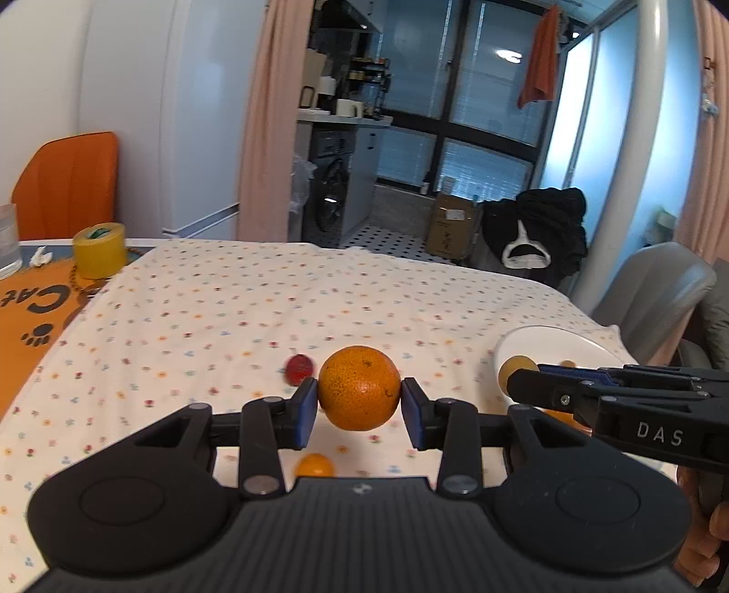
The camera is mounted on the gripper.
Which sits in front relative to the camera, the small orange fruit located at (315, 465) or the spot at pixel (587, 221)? the small orange fruit located at (315, 465)
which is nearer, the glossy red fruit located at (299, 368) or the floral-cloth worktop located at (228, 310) the glossy red fruit
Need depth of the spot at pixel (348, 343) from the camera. approximately 32.2 centimetres
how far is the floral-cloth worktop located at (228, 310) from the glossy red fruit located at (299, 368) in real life approximately 12.2 centimetres
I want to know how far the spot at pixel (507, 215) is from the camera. approximately 111.9 centimetres
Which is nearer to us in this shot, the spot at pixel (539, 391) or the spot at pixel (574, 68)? the spot at pixel (539, 391)
